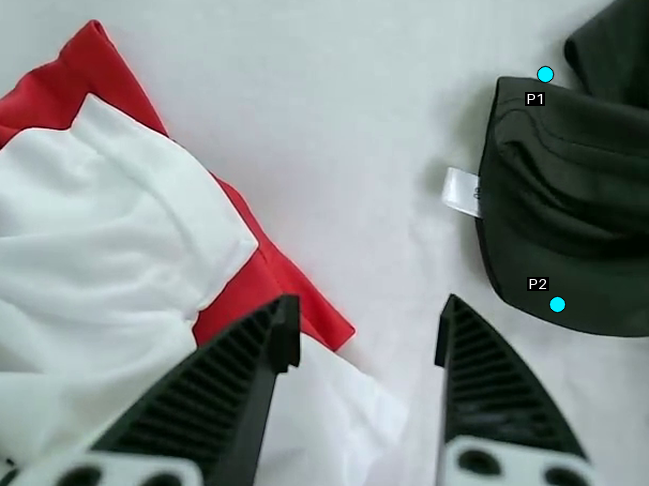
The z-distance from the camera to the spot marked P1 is 18 cm.
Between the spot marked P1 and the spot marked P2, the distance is 9 cm.
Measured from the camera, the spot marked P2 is 18 cm away.
